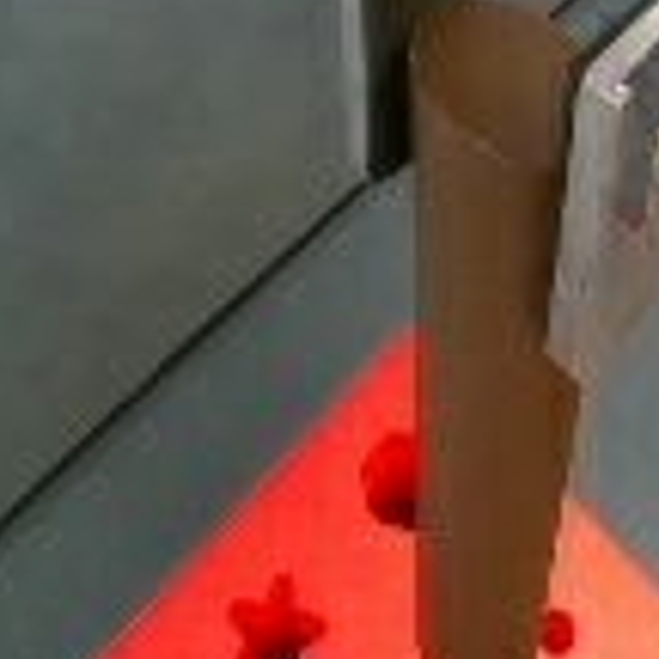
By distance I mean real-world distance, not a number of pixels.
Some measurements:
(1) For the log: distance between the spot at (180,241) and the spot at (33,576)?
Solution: 134 mm
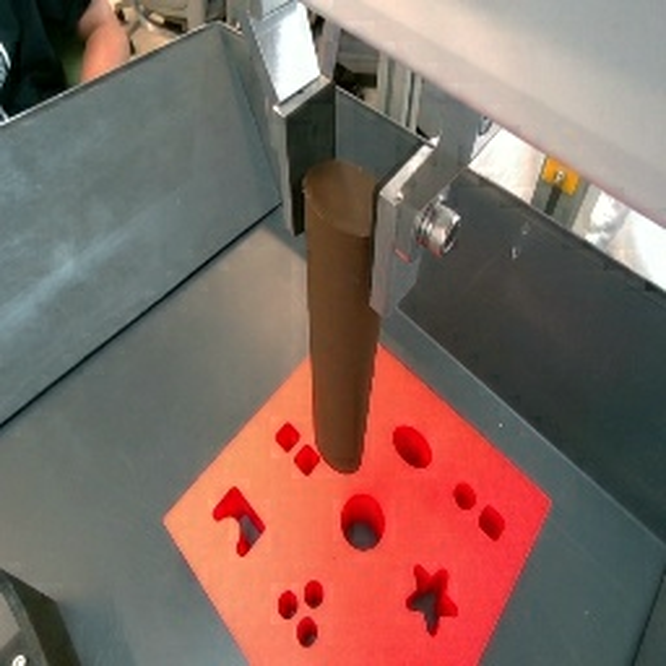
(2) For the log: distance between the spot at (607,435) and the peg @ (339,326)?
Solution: 338 mm
